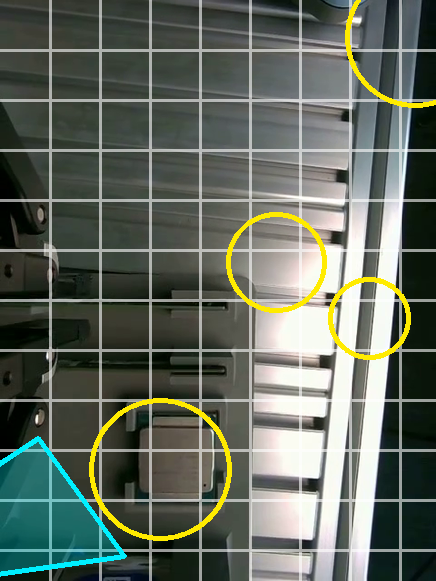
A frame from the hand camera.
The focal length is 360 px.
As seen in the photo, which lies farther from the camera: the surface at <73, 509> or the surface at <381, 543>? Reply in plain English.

Given the surface at <73, 509> and the surface at <381, 543>, the farther one from the lens is the surface at <381, 543>.

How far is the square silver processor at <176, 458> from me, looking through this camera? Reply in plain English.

The range from the camera to the square silver processor at <176, 458> is 20.3 cm.

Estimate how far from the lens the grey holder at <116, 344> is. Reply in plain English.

From the lens, the grey holder at <116, 344> is about 21.5 cm away.

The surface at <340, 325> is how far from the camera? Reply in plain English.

Along the camera's viewing axis, the surface at <340, 325> is 23.1 cm out.

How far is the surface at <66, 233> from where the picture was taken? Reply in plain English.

The camera sees the surface at <66, 233> at a depth of 22.3 cm.

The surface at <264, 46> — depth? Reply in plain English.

In this image, the depth of the surface at <264, 46> is roughly 23.0 cm.

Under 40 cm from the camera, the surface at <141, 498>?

Yes

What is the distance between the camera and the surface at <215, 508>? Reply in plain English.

The picture puts the surface at <215, 508> at a depth of 20.7 cm.

